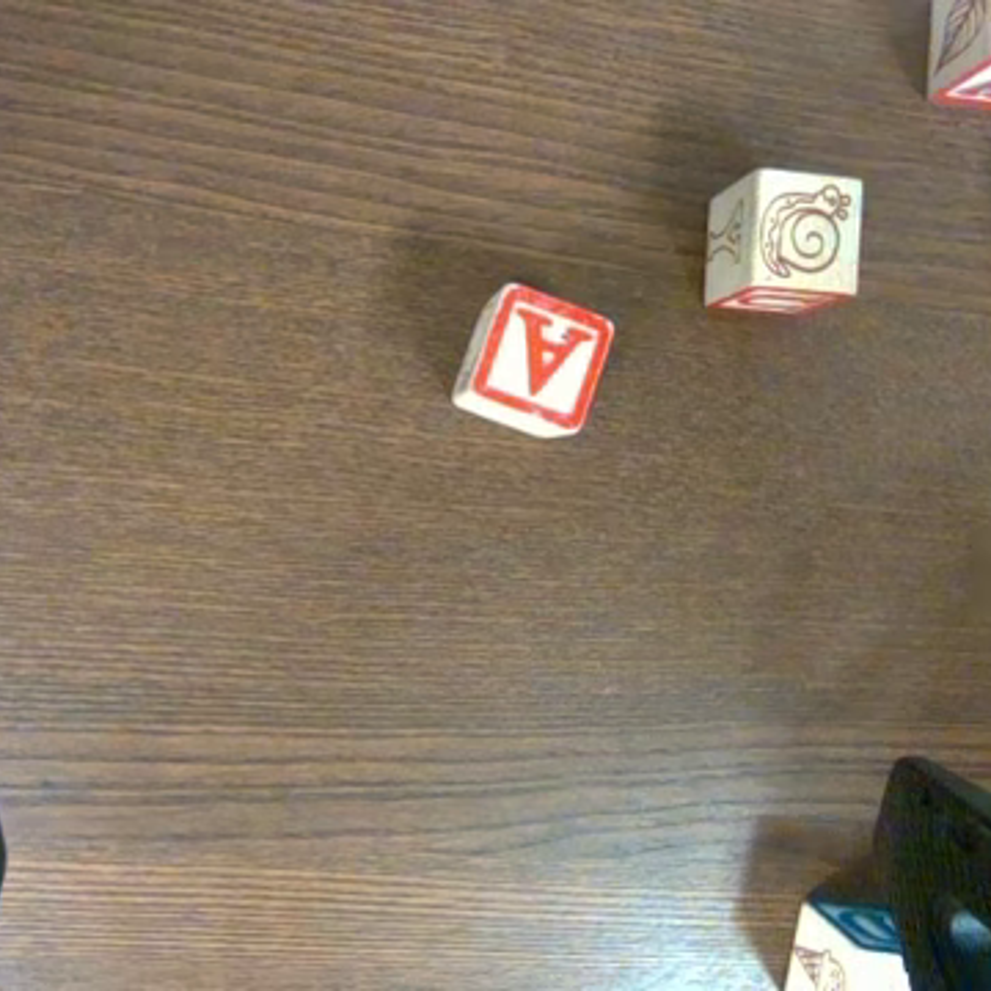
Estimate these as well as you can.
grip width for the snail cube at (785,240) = 4.0 centimetres
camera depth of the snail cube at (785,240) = 23.2 centimetres
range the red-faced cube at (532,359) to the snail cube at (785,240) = 7.5 centimetres
